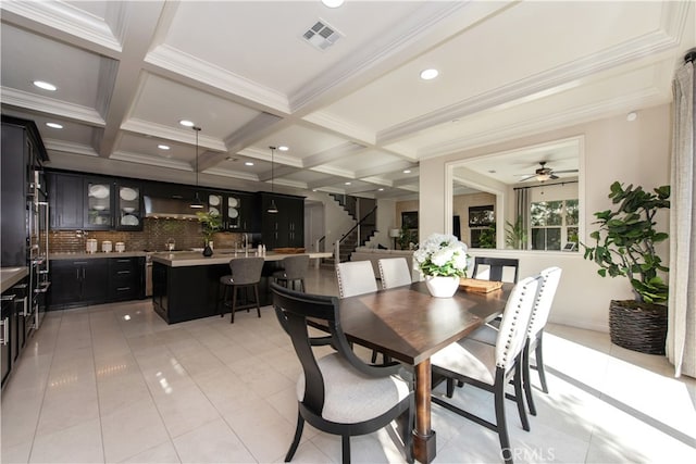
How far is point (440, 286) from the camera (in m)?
2.281
